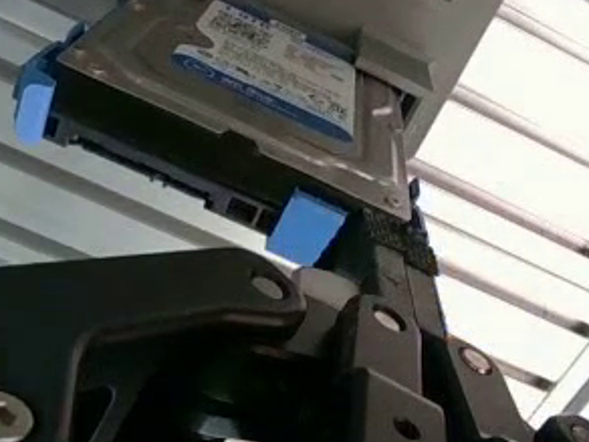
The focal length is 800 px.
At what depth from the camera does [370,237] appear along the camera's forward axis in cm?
16.0

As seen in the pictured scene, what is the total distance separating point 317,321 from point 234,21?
0.660 ft

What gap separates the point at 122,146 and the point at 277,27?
122 millimetres

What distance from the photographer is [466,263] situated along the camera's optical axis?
0.401 m

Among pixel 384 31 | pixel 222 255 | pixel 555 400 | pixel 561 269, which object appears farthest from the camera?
pixel 555 400

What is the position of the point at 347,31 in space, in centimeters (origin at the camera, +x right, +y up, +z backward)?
(2.3, 7.9, -34.4)

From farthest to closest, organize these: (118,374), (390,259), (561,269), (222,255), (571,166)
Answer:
(561,269) > (571,166) > (390,259) > (222,255) > (118,374)

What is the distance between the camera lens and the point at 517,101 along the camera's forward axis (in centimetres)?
36.2

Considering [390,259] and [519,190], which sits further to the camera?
[519,190]

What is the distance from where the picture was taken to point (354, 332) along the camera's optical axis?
0.112 metres

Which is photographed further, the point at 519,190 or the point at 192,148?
the point at 519,190

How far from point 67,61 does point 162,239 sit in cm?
20.7

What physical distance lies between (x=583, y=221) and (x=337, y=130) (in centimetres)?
18.8

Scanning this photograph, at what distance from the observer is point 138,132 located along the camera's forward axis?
0.214 m

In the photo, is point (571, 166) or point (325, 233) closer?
point (325, 233)

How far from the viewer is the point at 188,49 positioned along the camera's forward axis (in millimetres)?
252

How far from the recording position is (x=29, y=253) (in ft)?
1.372

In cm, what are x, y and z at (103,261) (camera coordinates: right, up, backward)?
(-2.4, -0.5, -10.1)

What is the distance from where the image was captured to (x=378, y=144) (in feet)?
0.839

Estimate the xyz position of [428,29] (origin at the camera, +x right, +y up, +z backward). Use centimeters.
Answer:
(5.6, 7.9, -34.2)

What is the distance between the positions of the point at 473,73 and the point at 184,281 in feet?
0.915

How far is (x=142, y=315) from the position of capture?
95mm
